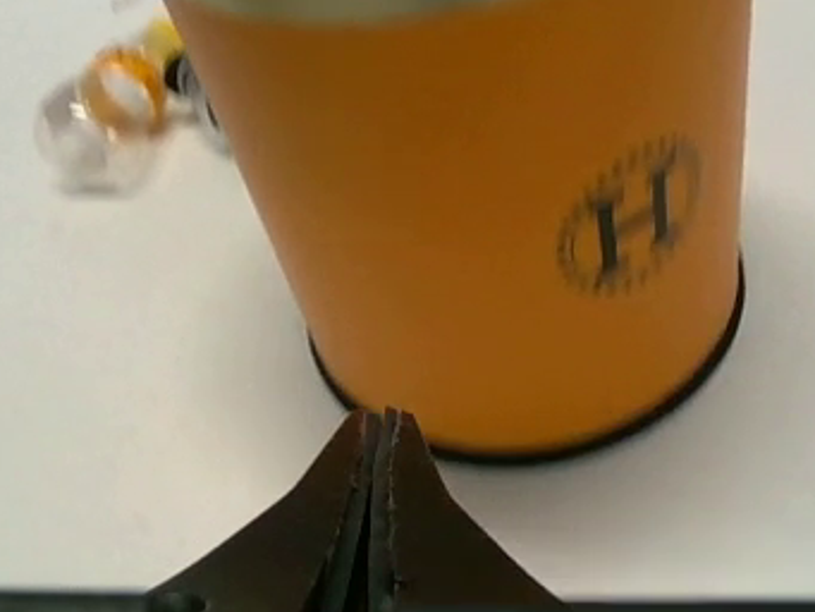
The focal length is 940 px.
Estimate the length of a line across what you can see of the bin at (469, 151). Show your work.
True size ≈ 19.7 cm
Edges: (211, 101), (744, 101)
Size in the image = 744 − 211 = 533 px
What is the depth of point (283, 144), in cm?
32.1
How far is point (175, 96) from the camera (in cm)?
66.6
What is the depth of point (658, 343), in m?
0.403
